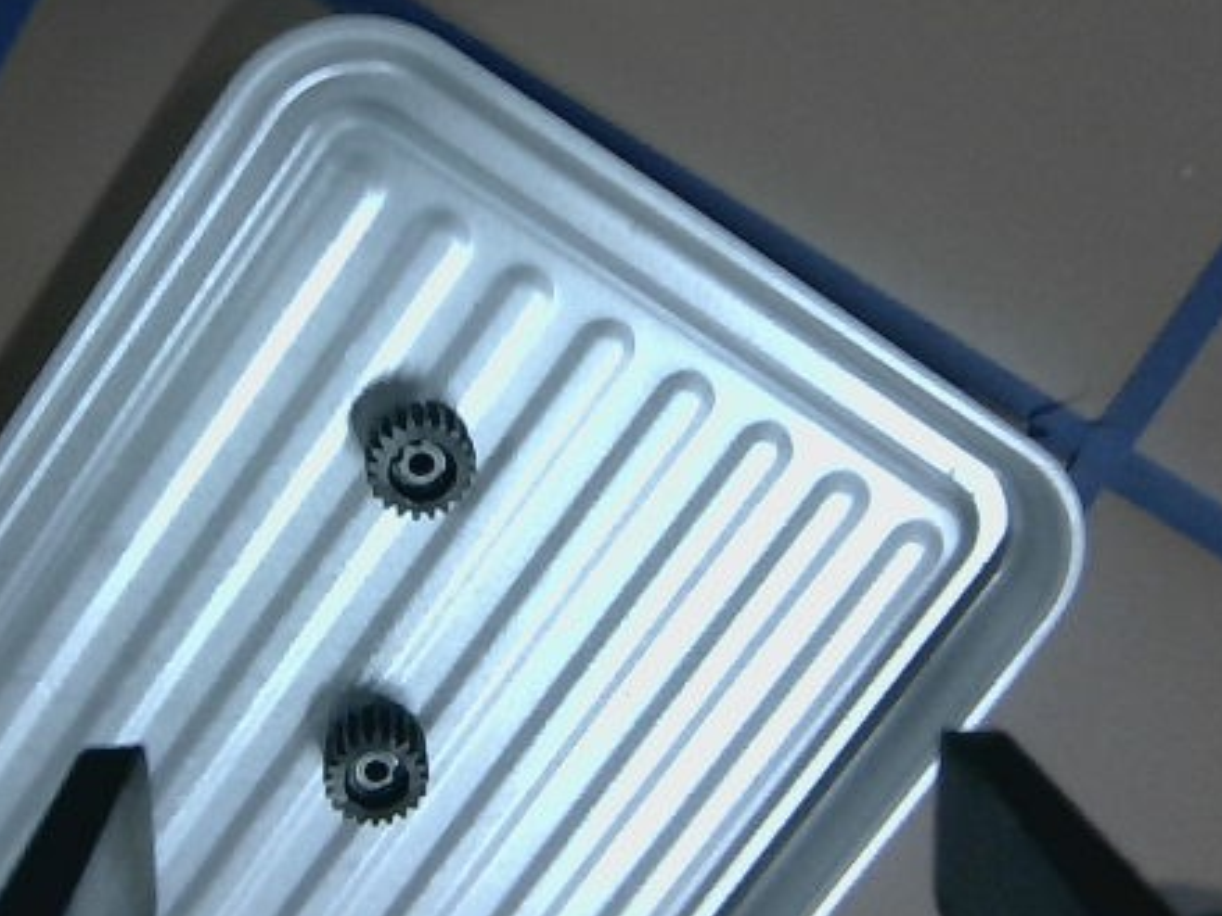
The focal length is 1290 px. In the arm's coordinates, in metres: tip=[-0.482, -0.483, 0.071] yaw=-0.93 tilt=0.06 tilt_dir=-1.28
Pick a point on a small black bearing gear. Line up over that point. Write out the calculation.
Small black bearing gear: pixel (418, 449)
Going straight down, the gripper lands at: (471, 525)
Offset right in the picture ≈ -0.011 m
Offset up in the picture ≈ 0.018 m
Picture right, in the arm's axes = (cos(yaw), sin(yaw)) = (cos(-0.93), sin(-0.93)) = (0.598, -0.802)
Picture up, in the arm's axes = (-sin(yaw), cos(yaw)) = (0.802, 0.598)
Move = offset right * picture right + offset up * picture up = -0.011 * (0.598, -0.802) + 0.018 * (0.802, 0.598) = (0.008, 0.020) m
Goal = tip + move = (-0.482, -0.483) + (0.008, 0.020) = (-0.474, -0.463) m
Distance to move = sqrt(0.008^2 + 0.020^2) = 0.022 m
Already lined up (within 0.02 m)? 0.022 >= 0.02, so no
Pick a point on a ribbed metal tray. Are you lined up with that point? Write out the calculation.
Ribbed metal tray: pixel (747, 555)
Going straight down, the gripper lands at: (471, 525)
Offset right in the picture ≈ 0.056 m
Offset up in the picture ≈ -0.009 m
Picture right, in the arm's axes = (cos(yaw), sin(yaw)) = (cos(-0.93), sin(-0.93)) = (0.598, -0.802)
Picture up, in the arm's axes = (-sin(yaw), cos(yaw)) = (0.802, 0.598)
Move = offset right * picture right + offset up * picture up = 0.056 * (0.598, -0.802) + (-0.009) * (0.802, 0.598) = (0.026, -0.050) m
Goal = tip + move = (-0.482, -0.483) + (0.026, -0.050) = (-0.456, -0.533) m
Distance to move = sqrt(0.026^2 + (-0.050)^2) = 0.056 m
Lined up (within 0.02 m)? 0.056 >= 0.02, so no
